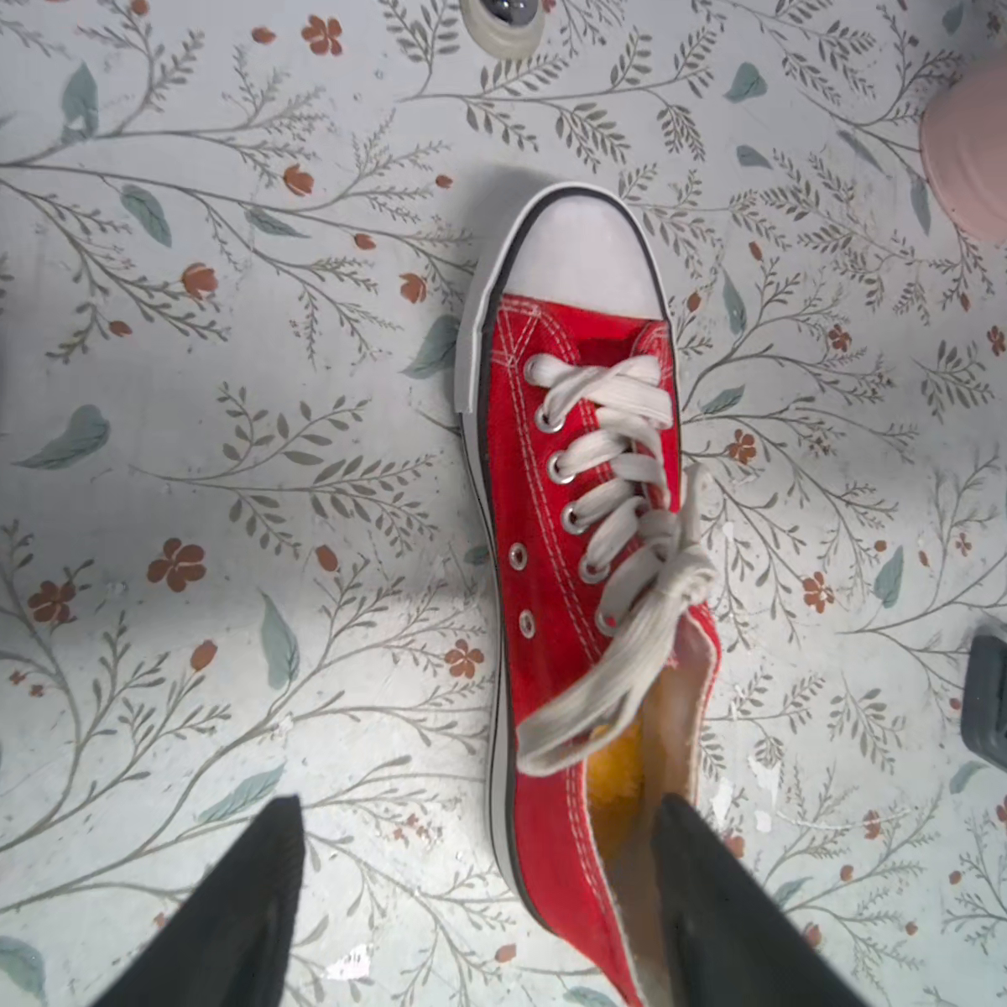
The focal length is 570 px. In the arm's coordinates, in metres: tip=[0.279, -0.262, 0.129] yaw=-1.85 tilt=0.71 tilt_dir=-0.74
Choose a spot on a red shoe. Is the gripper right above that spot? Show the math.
Red shoe: pixel (566, 354)
Going straight down, the gripper lands at: (359, 706)
Gap right in the picture ~ 0.056 m
Gap up in the picture ~ 0.109 m
Picture right, in the arm's axes = (cos(yaw), sin(yaw)) = (cos(-1.85), sin(-1.85)) = (-0.276, -0.961)
Picture up, in the arm's axes = (-sin(yaw), cos(yaw)) = (0.961, -0.276)
Move = gap right * picture right + gap up * picture up = 0.056 * (-0.276, -0.961) + 0.109 * (0.961, -0.276) = (0.089, -0.084) m
Goal = tip + move = (0.279, -0.262) + (0.089, -0.084) = (0.368, -0.346) m
Length of the move = sqrt(0.089**2 + (-0.084)**2) = 0.122 m
Lined up (within 0.02 m)? 0.122 >= 0.02, so no
